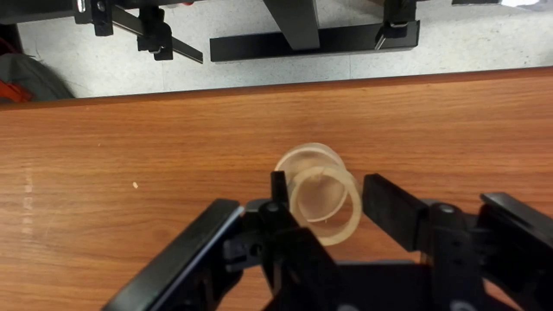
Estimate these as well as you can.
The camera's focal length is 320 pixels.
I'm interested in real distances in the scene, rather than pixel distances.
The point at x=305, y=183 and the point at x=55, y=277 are 28.1cm apart.
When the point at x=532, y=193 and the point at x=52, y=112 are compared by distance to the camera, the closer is the point at x=532, y=193.
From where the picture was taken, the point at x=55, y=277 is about 30.4cm away.
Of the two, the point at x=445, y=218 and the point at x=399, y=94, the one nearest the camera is the point at x=445, y=218.
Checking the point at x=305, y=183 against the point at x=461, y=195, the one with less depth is the point at x=305, y=183.
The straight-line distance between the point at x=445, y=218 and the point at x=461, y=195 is 13.2cm.
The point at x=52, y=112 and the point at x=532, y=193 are 38.4cm apart.
